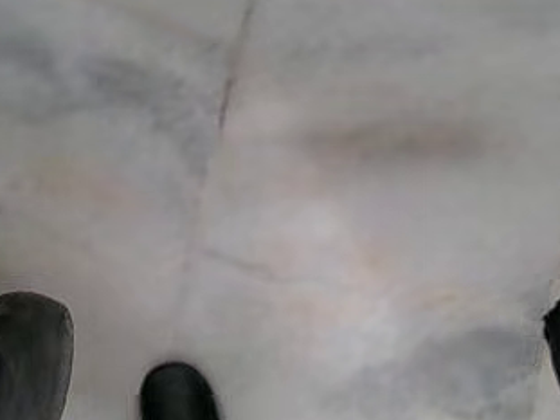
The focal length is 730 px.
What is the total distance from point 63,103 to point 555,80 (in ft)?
1.45

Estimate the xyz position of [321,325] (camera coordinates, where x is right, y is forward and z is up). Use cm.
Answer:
(3.5, 65.0, -10.3)

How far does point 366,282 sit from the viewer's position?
654 millimetres

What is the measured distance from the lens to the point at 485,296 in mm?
659

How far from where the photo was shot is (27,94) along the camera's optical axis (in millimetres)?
650

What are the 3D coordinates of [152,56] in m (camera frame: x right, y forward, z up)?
(-0.117, 0.657, 0.139)

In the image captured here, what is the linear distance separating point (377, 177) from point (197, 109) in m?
0.17

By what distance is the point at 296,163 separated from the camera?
0.66 metres

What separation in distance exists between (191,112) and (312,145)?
0.11 m

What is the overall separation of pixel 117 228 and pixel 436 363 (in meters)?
0.31

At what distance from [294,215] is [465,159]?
0.16 meters

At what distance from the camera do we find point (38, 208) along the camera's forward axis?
64.5cm

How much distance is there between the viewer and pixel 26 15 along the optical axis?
0.66 metres

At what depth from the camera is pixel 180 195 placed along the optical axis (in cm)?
65.0

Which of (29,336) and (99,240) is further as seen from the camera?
(99,240)

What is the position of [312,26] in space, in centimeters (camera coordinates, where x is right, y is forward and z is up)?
(2.7, 66.6, 16.5)

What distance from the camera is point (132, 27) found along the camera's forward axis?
65.8 cm

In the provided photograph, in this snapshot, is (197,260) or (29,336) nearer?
(29,336)

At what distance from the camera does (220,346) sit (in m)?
0.64

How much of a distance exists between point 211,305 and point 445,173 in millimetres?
239
